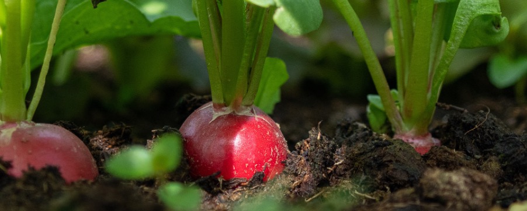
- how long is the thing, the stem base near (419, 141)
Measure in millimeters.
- approximately 15 mm
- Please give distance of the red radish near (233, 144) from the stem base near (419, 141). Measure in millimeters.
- approximately 62 mm
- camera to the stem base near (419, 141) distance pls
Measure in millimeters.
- approximately 249 mm
